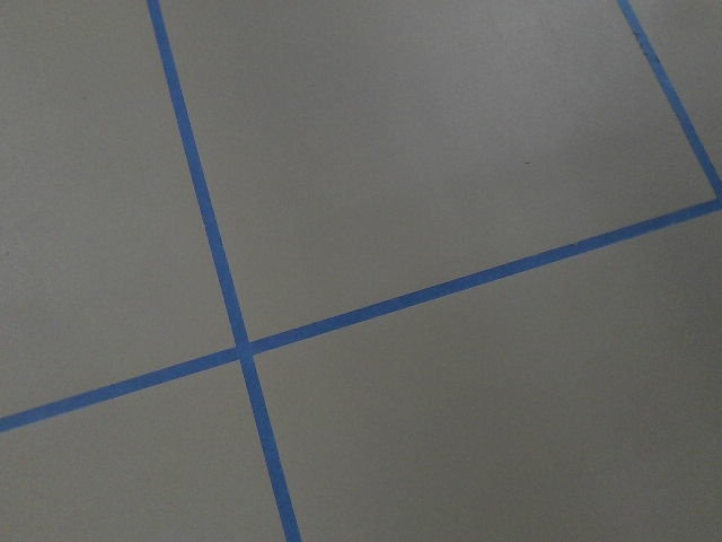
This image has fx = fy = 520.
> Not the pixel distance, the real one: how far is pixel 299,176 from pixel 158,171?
11.3 cm
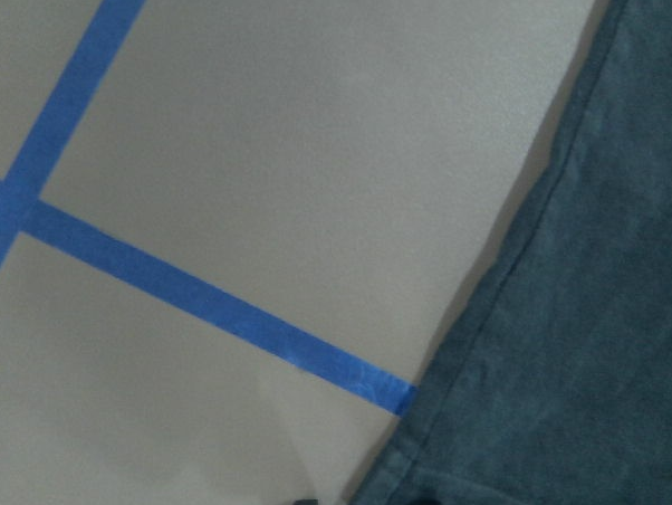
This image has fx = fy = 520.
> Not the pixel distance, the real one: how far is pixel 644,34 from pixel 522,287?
8.8 cm
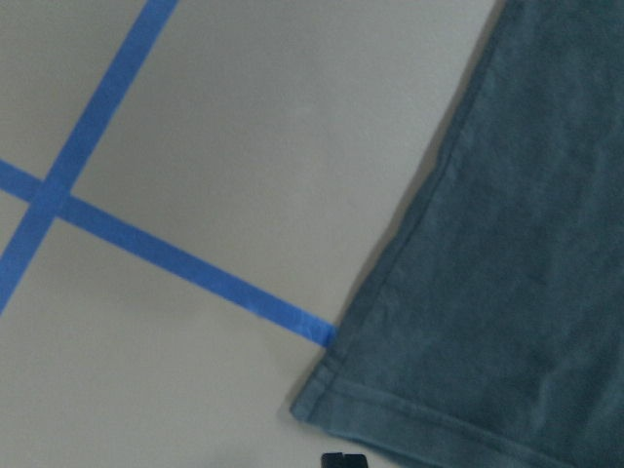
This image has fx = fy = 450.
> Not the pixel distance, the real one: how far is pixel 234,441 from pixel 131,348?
5.7 cm
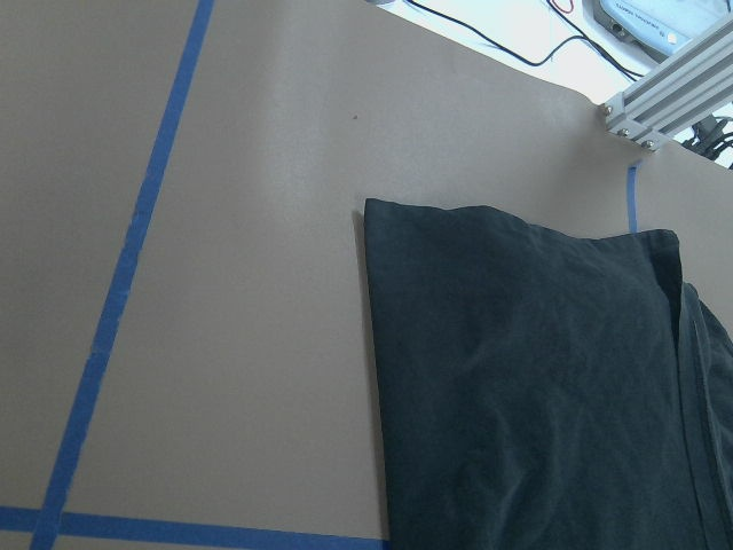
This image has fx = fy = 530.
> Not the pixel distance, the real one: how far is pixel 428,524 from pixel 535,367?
13.9 cm
